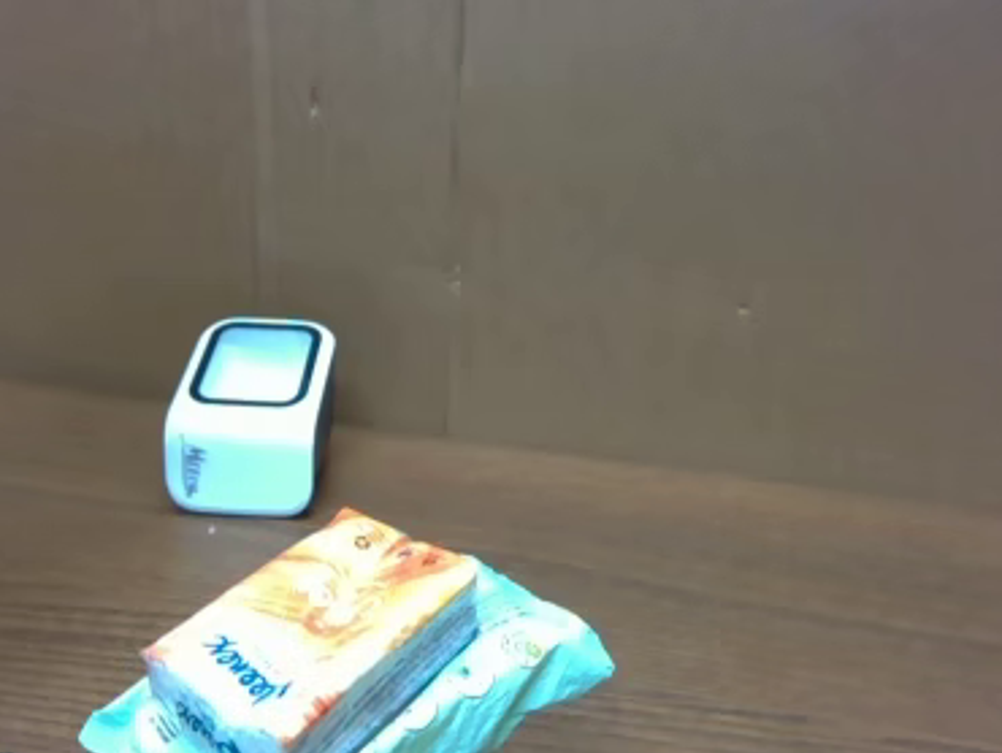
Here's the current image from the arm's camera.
1. Taking x to grow rightward, would the offset dx = x_centre - x_object for the white barcode scanner be positive or negative?
Positive
2. Of the two sideways gaps around the white barcode scanner, is the gap to the left border the smaller one?
Yes
